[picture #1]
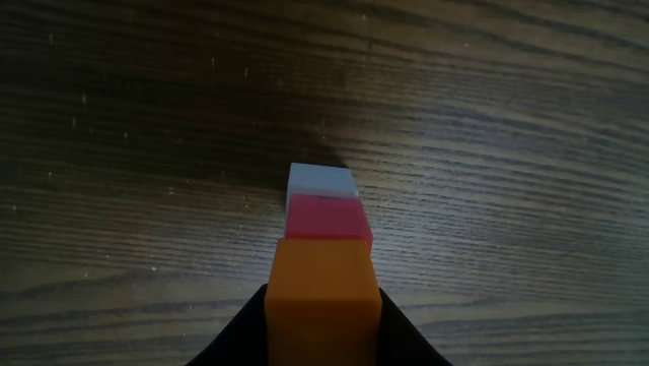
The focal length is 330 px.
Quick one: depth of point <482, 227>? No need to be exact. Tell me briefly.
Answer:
Looks like 6 inches.
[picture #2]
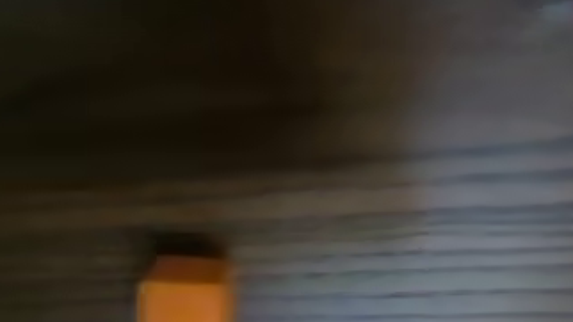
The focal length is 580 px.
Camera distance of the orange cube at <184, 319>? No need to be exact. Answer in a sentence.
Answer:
The orange cube at <184, 319> sits about 7 inches away.
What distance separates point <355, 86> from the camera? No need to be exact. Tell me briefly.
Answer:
7 inches from the camera.
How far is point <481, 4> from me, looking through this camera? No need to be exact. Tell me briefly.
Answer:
Close to 7 inches.
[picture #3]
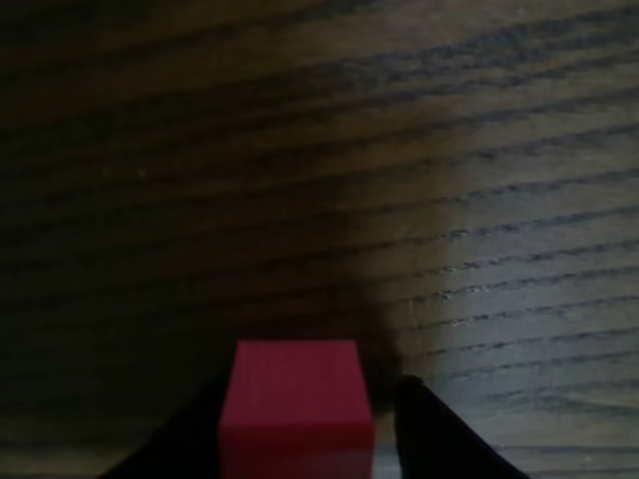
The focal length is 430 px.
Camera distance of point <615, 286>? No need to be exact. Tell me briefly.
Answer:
Close to 4 inches.
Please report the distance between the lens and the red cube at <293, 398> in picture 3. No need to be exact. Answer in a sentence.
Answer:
That's 3 inches.
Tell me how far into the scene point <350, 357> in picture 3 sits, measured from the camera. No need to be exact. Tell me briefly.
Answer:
Roughly 4 inches from the viewpoint.
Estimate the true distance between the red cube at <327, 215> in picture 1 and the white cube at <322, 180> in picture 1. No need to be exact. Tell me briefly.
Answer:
Roughly 1 inch in a straight line.
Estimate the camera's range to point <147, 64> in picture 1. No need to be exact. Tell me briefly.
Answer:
Looks like 5 inches.
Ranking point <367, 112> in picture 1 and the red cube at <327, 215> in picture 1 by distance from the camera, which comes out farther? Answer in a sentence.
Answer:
The farther one is point <367, 112> in picture 1.
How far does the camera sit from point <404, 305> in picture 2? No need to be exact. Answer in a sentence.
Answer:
Point <404, 305> in picture 2 sits about 8 inches away.
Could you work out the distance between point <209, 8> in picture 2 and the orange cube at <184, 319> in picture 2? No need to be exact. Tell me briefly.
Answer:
Roughly 4 inches.
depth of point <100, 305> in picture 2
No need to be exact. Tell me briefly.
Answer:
About 8 inches.
